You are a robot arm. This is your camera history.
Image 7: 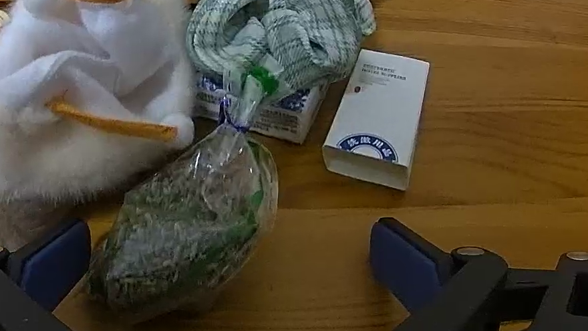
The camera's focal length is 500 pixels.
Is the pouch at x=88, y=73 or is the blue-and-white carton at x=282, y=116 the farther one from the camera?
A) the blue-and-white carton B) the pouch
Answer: A)
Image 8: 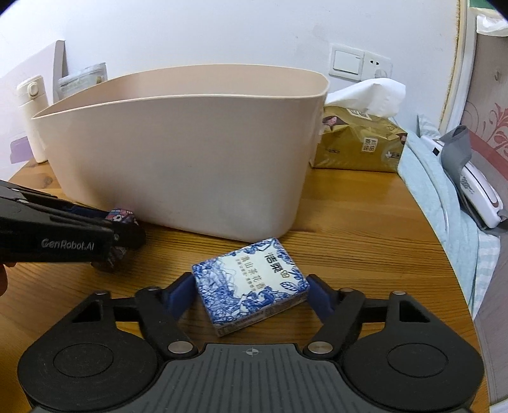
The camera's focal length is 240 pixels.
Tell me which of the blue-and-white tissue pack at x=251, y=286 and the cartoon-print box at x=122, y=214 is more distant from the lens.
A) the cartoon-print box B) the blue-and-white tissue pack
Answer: A)
